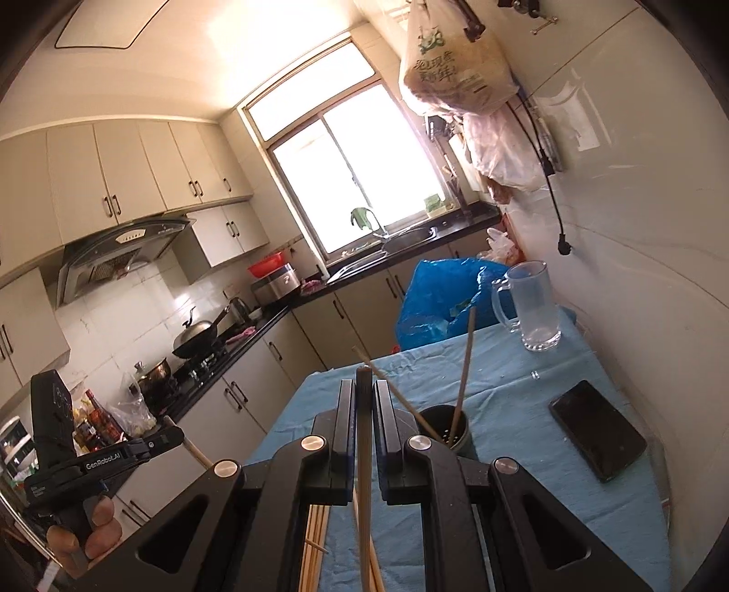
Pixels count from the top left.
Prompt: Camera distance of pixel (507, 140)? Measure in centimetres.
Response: approximately 50.5 cm

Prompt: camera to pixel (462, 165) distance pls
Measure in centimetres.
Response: approximately 150.0 cm

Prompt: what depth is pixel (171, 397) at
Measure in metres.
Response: approximately 1.080 m

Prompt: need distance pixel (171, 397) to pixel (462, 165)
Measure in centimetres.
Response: approximately 209.1 cm

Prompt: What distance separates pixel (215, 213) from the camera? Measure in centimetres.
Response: approximately 177.1 cm

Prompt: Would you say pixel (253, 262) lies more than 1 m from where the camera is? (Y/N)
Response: Y

